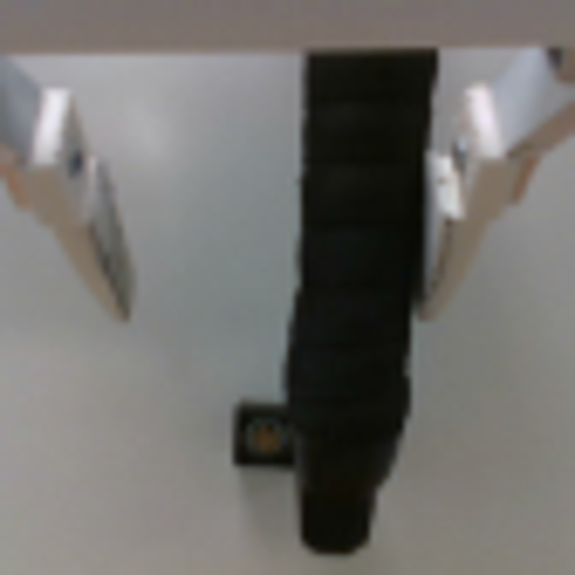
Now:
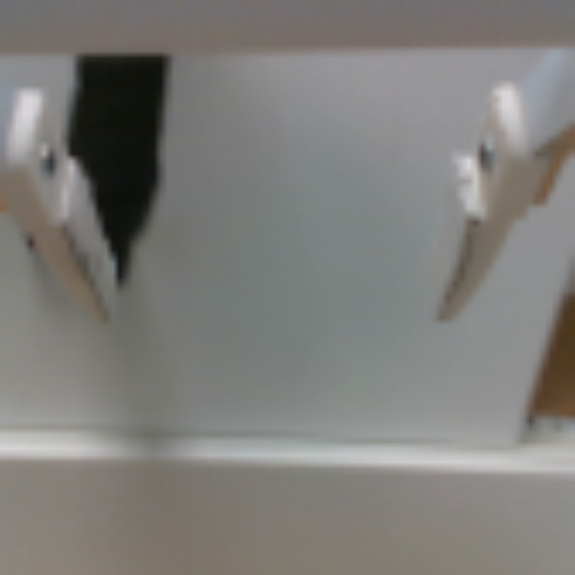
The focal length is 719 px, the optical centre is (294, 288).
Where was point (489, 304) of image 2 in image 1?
out of view
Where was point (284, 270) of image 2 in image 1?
[557, 473]
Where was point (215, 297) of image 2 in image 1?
[464, 512]
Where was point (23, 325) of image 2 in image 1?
[223, 552]
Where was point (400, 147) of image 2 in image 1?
out of view
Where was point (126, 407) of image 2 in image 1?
out of view
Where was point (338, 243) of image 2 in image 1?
out of view
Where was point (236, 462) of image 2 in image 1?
out of view
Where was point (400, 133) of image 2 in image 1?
out of view
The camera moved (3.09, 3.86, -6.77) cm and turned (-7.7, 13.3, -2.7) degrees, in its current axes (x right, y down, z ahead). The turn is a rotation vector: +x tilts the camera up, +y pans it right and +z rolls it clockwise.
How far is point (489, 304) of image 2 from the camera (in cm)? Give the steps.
In image 1: out of view, so can't triangulate
Depth by eye ≈ 36.1 cm
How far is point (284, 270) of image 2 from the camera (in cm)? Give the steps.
In image 1: (557, 473)
Lens distortion: small
Without the rotation = (557, 473) rotated by (7.7, -13.3, 2.7) degrees = (369, 373)
Parallax in y = 373 - 270 = 103 px
Pixels from centre = 373 - 288 = 85 px
Depth = (focal length * move down - pixels from centre * move ahead) / parallax = (719 * 3.86 - 85 * (-6.77)) / 103 = (2775.34 - (-575.45)) / 103 = 3350.79 / 103 = 32.5 cm
